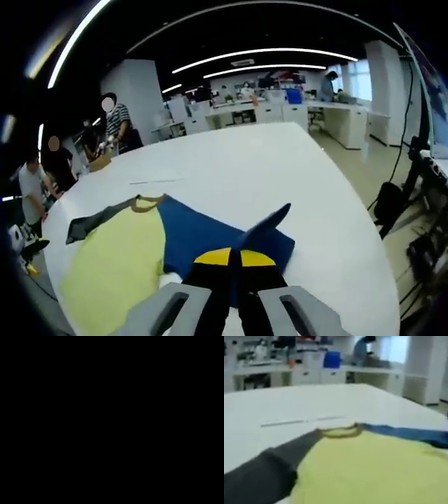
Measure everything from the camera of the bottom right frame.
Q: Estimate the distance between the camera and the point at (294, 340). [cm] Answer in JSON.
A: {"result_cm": 526.4}
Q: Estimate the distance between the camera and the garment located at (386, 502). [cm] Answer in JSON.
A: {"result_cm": 24.5}
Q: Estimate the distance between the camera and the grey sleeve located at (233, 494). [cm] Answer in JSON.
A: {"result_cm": 24.1}
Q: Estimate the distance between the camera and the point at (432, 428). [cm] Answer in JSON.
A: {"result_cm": 55.5}
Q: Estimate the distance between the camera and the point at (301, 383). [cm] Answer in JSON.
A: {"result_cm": 242.1}
